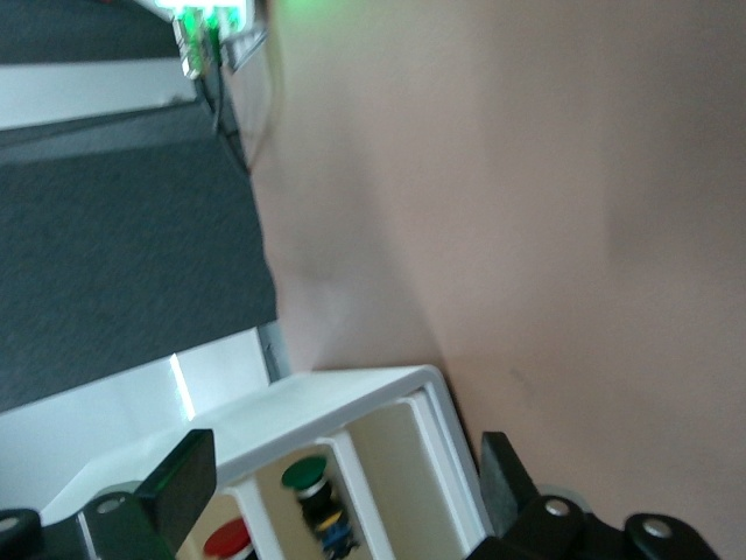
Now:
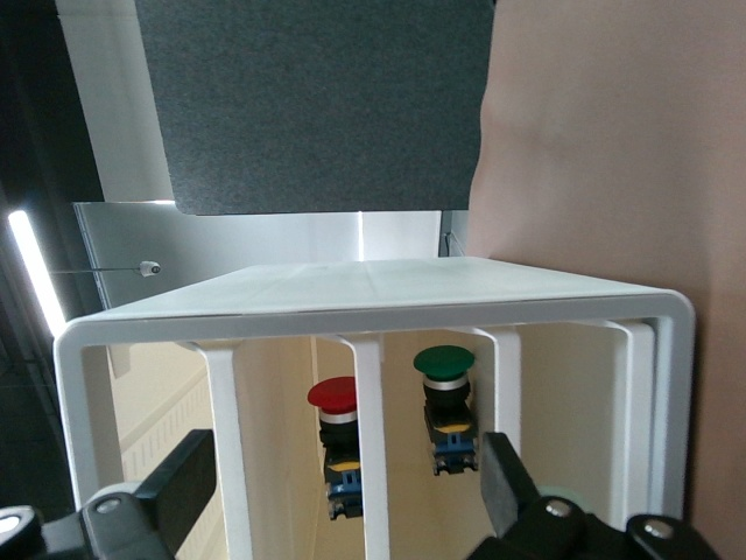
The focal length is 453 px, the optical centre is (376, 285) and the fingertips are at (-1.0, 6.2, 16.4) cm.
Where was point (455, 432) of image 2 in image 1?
[332, 523]
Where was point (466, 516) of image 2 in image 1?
out of view
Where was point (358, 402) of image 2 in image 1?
[253, 532]
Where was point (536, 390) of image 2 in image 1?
[376, 464]
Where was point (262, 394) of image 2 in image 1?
out of view
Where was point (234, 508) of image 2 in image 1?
out of view
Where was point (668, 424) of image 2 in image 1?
[461, 464]
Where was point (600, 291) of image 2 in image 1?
[386, 380]
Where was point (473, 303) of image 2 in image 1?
[311, 422]
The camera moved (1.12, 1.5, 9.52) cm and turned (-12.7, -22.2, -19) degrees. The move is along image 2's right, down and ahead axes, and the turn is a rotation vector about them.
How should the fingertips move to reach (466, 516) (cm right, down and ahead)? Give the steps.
Match in image 1: out of view, so can't triangulate
Depth by eye ≈ 33.2 cm
Right of the camera ≈ 6.7 cm
Down from the camera ≈ 17.1 cm
Offset = (right, down, depth) - fingertips = (6.7, 17.1, 33.2) - (-1.0, 6.2, 16.4) = (7.7, 10.9, 16.8) cm
Between the fingers? no
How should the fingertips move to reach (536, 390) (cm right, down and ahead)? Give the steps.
Match in image 1: (376, 464)
Lens distortion: small, but the point shifts too little to triangulate reliably
Depth by eye ≈ 25.9 cm
Right of the camera = (x - centre x) * depth / focal length = (536 - 376) * 25.9 / 453 = 9.1 cm
Down from the camera = (y - centre y) * depth / focal length = (390 - 285) * 25.9 / 453 = 6.0 cm
Offset = (right, down, depth) - fingertips = (9.1, 6.0, 25.9) - (-1.0, 6.2, 16.4) = (10.1, -0.2, 9.5) cm
Between the fingers? no
